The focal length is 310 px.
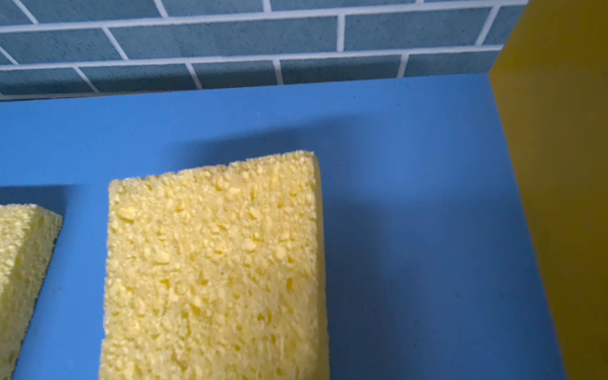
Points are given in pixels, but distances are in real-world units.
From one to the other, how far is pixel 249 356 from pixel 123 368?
0.040m

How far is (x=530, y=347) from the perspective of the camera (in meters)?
0.111

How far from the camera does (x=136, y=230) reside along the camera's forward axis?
0.103m

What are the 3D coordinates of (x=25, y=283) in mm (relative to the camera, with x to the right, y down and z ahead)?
(-117, 37, 126)

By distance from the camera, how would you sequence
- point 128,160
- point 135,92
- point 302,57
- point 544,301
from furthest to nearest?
1. point 135,92
2. point 302,57
3. point 128,160
4. point 544,301

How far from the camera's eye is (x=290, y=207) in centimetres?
10.1

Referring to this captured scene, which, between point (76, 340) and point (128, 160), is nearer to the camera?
point (76, 340)

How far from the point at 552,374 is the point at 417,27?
269mm

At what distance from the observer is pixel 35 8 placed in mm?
290

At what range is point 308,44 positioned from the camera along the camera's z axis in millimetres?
313

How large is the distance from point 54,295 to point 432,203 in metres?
0.169

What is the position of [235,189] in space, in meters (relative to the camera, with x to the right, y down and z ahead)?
(-0.023, 0.000, 0.104)

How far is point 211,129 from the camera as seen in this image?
0.164m

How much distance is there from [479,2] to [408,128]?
0.188 m

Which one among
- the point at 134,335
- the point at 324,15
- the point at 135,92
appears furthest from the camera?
the point at 135,92

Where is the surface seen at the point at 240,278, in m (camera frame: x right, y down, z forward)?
(-0.019, 0.026, 0.094)

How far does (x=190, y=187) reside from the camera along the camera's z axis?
0.106 m

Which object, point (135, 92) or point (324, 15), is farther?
point (135, 92)

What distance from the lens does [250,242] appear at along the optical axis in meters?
0.097

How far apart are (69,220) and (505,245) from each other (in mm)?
195

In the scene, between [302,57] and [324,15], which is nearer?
[324,15]

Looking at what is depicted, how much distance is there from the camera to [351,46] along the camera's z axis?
1.025 feet

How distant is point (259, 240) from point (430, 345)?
0.244 feet
